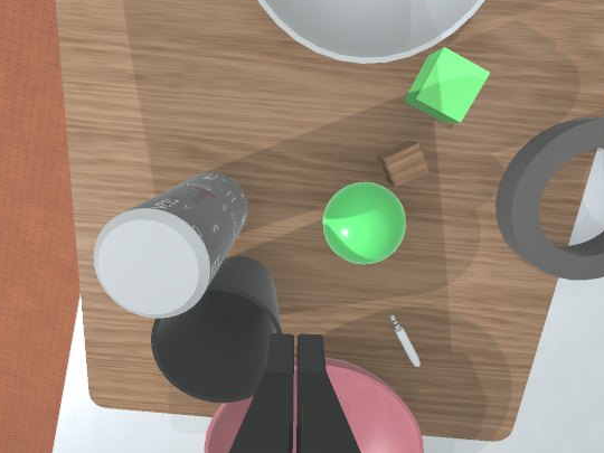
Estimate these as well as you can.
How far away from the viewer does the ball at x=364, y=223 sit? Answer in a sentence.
The ball at x=364, y=223 has a depth from the camera of 24.8 centimetres.

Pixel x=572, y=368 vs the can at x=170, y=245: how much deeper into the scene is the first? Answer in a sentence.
How much farther pixel x=572, y=368 is than the can at x=170, y=245 from the camera: 16.6 centimetres.

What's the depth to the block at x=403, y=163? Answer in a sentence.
The distance between the lens and the block at x=403, y=163 is 26.3 centimetres.

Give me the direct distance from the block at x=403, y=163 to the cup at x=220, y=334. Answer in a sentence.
The block at x=403, y=163 and the cup at x=220, y=334 are 18.3 centimetres apart.

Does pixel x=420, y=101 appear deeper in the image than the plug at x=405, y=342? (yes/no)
No.

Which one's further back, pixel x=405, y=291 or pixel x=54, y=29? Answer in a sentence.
Comparing pixel x=405, y=291 with pixel x=54, y=29, the object at greater depth is pixel x=54, y=29.

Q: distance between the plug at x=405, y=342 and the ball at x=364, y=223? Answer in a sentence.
A string stretched from the plug at x=405, y=342 to the ball at x=364, y=223 would measure 13.2 centimetres.

